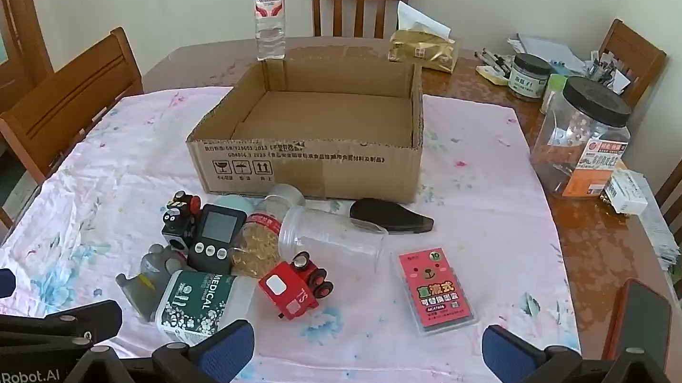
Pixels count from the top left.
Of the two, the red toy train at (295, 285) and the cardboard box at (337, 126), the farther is the cardboard box.
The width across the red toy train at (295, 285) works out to five centimetres.
